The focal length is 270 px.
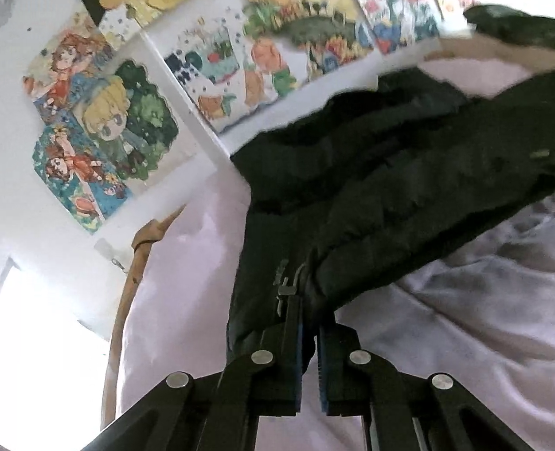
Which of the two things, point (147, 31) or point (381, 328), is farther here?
point (147, 31)

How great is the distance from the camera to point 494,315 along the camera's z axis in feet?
0.516

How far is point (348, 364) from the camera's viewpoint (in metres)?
0.071

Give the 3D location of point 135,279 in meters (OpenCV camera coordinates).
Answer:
(-0.343, 0.125, 0.583)

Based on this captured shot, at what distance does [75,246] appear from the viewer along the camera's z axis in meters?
0.758

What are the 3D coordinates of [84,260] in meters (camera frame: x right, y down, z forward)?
(-0.700, 0.119, 0.791)

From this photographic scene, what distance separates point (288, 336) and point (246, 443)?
0.042 m

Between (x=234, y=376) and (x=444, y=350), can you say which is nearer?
(x=234, y=376)

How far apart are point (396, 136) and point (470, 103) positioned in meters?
0.178

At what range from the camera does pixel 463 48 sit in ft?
1.686

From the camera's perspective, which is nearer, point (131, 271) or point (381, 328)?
point (381, 328)

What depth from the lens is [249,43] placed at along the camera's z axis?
581 mm

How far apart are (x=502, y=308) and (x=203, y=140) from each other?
715 mm

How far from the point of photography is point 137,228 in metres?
0.769

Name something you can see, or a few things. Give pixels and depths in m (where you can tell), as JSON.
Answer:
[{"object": "pale pink duvet", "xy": [525, 332], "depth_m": 0.124}, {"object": "black jacket", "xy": [415, 173]}]

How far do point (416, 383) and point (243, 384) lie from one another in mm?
49

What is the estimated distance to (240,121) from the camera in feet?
2.229

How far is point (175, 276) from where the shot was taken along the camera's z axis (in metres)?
0.390
